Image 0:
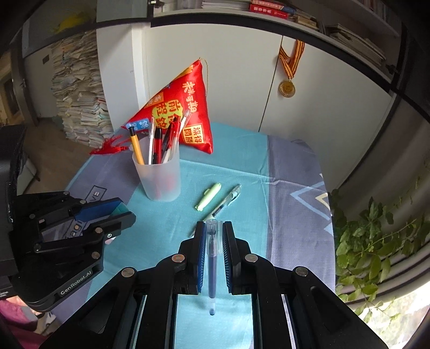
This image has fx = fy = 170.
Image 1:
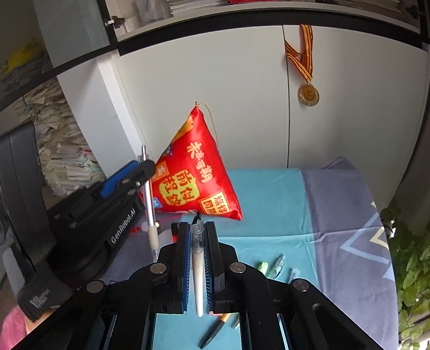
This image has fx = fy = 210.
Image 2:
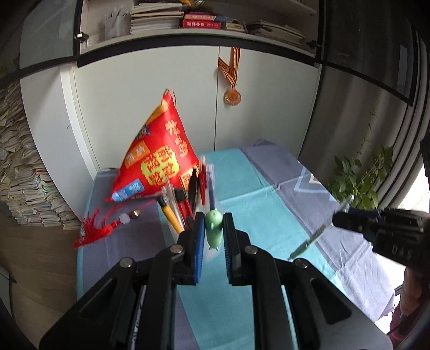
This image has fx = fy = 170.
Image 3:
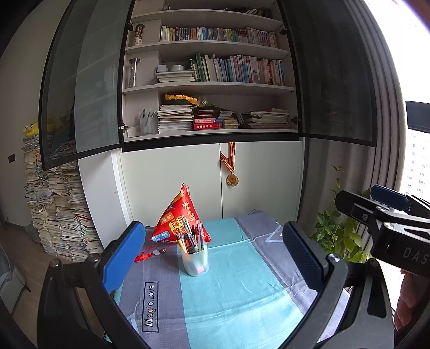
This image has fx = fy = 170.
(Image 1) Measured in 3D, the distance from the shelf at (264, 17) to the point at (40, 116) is 1181 mm.
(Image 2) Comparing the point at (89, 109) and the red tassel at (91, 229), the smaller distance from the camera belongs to the red tassel at (91, 229).
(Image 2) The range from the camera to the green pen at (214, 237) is 119 mm.
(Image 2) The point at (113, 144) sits 547 mm from the camera.
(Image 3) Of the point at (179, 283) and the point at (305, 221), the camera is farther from the point at (305, 221).
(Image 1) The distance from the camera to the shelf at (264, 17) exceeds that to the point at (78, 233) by 308 mm.
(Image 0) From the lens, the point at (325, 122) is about 526 mm away.
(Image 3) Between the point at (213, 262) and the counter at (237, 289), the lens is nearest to the counter at (237, 289).
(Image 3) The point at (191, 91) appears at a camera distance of 882 mm.
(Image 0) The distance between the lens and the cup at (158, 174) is 225 mm.
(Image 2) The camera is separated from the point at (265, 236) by 272 mm.
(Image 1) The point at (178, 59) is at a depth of 523 mm.
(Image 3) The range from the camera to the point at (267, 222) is 645 mm.
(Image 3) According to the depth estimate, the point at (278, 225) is 609 mm from the camera.
